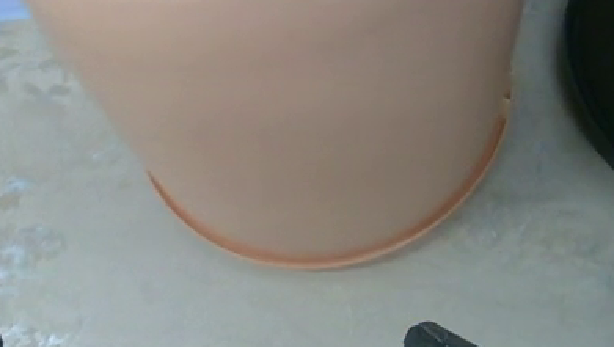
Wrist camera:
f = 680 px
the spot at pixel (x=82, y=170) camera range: 46.7 cm
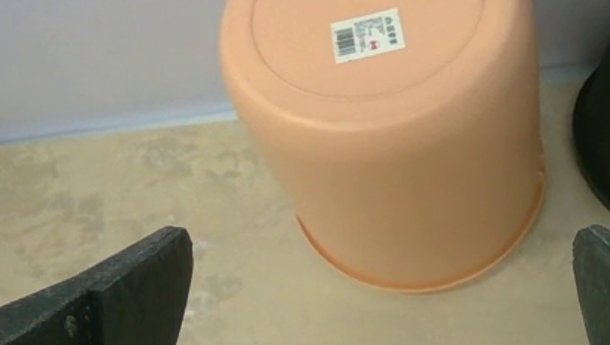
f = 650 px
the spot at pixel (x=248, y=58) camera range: 40.2 cm
